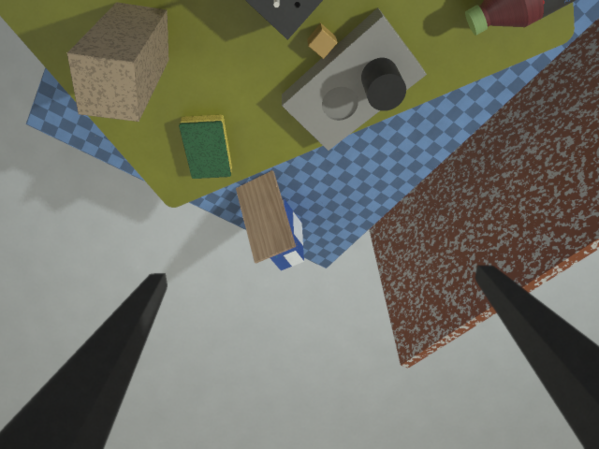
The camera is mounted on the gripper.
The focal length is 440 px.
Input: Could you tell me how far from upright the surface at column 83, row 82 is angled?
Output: About 90 deg
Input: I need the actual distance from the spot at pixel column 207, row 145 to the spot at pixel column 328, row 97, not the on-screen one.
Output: About 183 mm
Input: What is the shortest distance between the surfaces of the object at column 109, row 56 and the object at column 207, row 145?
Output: About 80 mm
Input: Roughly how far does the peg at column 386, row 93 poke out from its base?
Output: About 50 mm
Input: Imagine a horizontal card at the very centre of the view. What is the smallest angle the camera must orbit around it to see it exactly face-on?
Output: About 42 deg
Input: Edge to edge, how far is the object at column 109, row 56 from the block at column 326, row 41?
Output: About 172 mm
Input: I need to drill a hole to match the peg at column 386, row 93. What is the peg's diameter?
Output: About 46 mm
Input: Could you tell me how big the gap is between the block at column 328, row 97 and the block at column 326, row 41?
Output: About 6 mm
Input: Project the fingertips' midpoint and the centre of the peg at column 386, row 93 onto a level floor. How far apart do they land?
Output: About 156 mm
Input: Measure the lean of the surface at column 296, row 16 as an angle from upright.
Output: About 90 deg
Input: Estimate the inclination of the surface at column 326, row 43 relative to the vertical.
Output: About 90 deg
